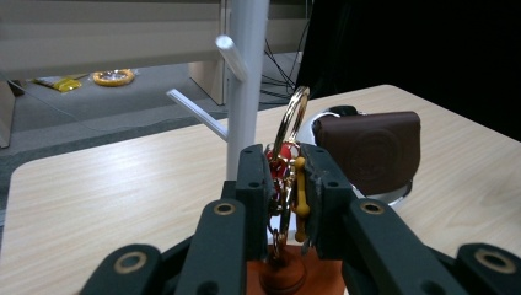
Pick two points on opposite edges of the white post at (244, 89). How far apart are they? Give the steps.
Real size ≈ 1.8 cm
Endpoints: (229, 88), (258, 91)
Apparent size = √((258 − 229)² + (91 − 88)²) = 29 px
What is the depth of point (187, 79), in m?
2.24
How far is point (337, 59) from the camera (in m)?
1.38
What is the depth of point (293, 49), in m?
2.10
